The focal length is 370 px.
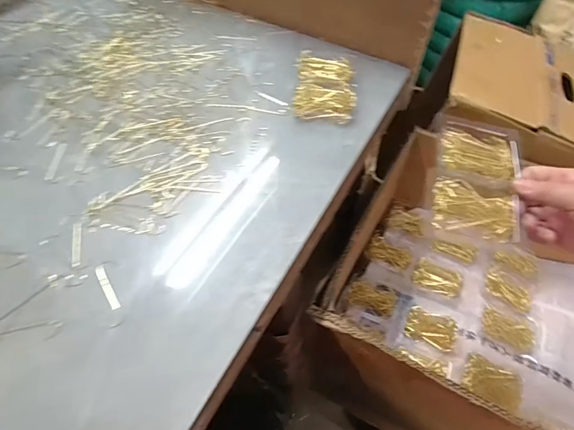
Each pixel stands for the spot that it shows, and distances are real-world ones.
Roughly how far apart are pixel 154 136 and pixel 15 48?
0.28m

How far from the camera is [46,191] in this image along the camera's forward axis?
15.23 inches

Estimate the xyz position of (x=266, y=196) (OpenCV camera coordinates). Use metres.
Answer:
(-0.020, -0.020, 0.387)

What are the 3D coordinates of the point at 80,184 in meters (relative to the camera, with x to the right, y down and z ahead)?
(-0.205, -0.031, 0.392)

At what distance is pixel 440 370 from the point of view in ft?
1.55

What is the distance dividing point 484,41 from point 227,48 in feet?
1.55

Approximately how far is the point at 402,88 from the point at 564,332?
1.411 ft

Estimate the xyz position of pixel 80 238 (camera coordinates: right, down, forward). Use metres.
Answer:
(-0.186, 0.022, 0.354)

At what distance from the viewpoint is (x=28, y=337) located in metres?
0.31

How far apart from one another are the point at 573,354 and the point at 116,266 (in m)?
0.60

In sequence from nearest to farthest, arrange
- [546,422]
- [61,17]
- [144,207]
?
[144,207]
[546,422]
[61,17]

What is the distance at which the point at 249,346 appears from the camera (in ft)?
1.01

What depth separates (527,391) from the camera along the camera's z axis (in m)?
0.46

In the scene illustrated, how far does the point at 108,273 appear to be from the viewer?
33.4 centimetres

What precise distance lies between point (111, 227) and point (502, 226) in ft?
1.17

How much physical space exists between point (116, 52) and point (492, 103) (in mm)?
571

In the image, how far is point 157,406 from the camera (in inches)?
10.65

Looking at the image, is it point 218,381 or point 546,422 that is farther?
point 546,422

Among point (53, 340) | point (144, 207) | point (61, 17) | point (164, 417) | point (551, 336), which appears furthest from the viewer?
point (61, 17)

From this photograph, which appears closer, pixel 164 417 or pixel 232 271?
pixel 164 417

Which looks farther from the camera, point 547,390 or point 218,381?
point 547,390

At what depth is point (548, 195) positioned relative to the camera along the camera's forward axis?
0.31 m

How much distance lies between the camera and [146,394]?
275mm
